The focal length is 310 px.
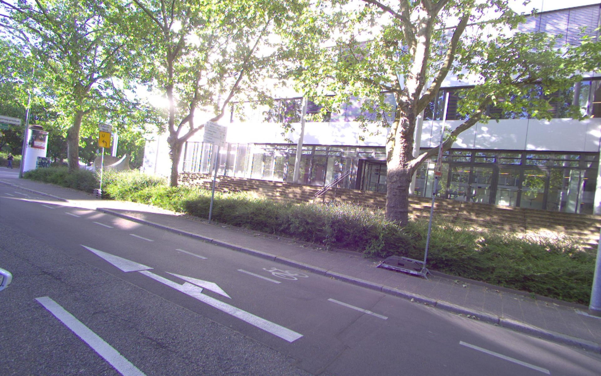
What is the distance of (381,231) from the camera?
325 inches

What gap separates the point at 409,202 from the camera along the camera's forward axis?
8.76 m

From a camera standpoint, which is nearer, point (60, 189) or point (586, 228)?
point (586, 228)

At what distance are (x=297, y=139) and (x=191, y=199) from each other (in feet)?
46.0

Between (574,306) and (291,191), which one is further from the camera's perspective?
(291,191)

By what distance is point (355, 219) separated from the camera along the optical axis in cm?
894

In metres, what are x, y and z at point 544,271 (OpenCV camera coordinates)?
(5.17, 1.54, 6.57)

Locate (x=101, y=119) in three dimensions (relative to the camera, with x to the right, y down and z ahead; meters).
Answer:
(-14.16, -5.25, 21.89)

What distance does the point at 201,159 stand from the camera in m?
31.7

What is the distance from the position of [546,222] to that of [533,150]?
6.30 meters

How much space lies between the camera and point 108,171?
1769 cm

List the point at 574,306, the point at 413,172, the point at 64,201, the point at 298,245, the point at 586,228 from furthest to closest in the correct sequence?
the point at 64,201, the point at 586,228, the point at 298,245, the point at 413,172, the point at 574,306

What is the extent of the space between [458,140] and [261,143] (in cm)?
2065

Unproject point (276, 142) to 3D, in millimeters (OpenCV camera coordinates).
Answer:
(-2142, -4453, 26257)

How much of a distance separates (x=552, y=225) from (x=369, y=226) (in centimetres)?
914

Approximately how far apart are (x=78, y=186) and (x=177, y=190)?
7.81 m

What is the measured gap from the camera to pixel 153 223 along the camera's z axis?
1015 centimetres

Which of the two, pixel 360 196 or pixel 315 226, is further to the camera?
pixel 360 196

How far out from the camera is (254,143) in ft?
91.6

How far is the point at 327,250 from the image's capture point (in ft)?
29.0

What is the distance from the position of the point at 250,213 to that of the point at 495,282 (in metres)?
7.38

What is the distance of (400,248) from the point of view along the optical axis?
793 cm

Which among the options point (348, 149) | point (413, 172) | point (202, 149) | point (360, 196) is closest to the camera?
point (413, 172)
